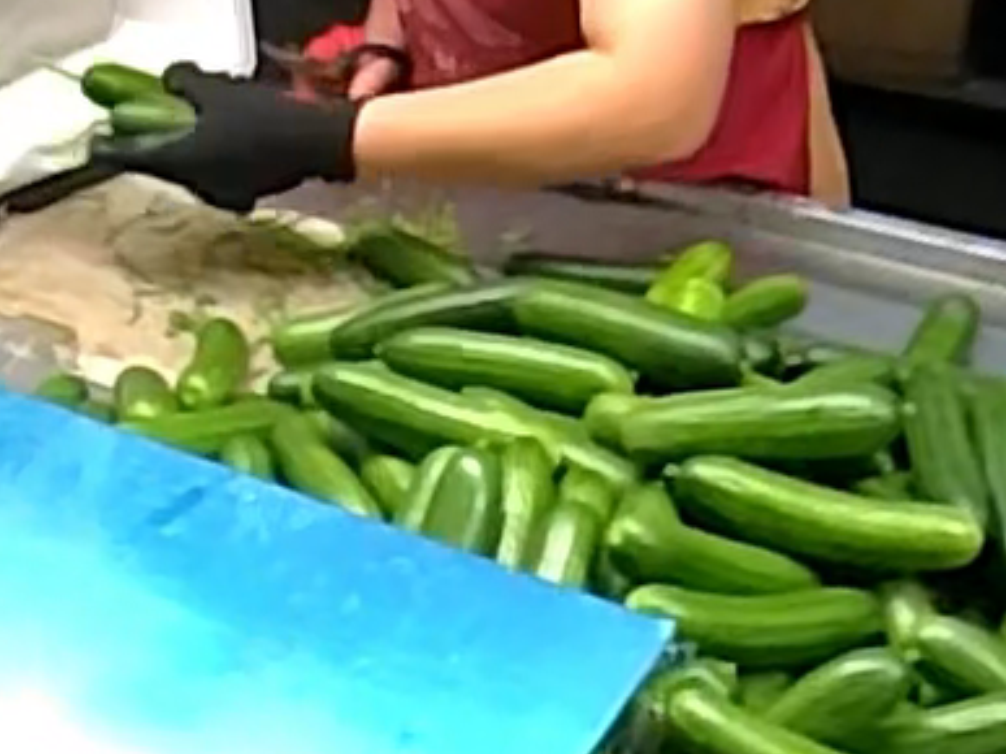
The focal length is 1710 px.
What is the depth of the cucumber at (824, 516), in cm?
74.7
